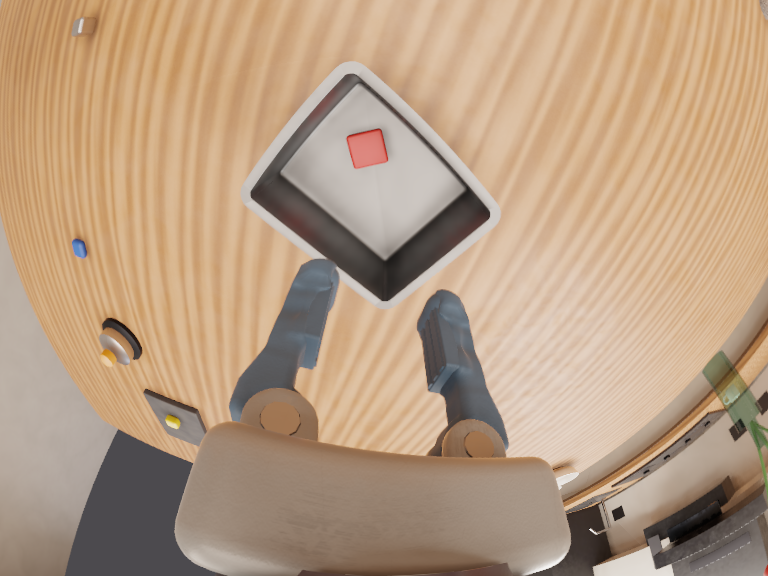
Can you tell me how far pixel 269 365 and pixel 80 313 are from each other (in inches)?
28.33

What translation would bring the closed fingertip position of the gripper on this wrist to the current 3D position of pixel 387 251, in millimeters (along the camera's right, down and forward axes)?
(5, -45, 207)

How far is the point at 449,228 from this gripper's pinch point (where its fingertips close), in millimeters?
168

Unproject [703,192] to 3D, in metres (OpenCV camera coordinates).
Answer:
(0.507, -0.152, 0.253)

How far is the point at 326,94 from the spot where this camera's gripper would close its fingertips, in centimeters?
15.1

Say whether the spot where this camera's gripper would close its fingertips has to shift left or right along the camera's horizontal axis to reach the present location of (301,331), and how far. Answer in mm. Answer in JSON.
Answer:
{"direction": "left", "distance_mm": 23}

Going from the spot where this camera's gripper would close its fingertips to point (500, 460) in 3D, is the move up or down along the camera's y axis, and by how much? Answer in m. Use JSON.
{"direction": "down", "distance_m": 0.031}

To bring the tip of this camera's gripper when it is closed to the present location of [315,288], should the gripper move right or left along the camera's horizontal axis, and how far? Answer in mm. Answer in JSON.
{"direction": "left", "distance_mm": 22}

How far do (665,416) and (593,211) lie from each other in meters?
1.887

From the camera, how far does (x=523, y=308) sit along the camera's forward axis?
1.247 feet

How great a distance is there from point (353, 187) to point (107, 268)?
440mm

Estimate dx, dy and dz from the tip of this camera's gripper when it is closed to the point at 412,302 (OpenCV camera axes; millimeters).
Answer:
(38, 14, 251)

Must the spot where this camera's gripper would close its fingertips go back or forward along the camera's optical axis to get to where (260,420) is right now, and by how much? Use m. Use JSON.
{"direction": "back", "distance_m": 0.066}

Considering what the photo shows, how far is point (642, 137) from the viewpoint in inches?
9.10

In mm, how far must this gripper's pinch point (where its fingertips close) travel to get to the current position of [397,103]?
142

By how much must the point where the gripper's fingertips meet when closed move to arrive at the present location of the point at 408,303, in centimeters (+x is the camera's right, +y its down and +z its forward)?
(3.3, 1.5, 25.2)

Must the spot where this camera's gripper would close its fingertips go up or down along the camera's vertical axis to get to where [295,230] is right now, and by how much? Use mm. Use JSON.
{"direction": "up", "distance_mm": 52}

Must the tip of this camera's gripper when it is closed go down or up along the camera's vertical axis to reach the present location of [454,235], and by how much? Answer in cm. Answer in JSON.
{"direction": "up", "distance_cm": 5.0}

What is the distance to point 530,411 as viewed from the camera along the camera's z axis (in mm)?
543

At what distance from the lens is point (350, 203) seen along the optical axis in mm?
297
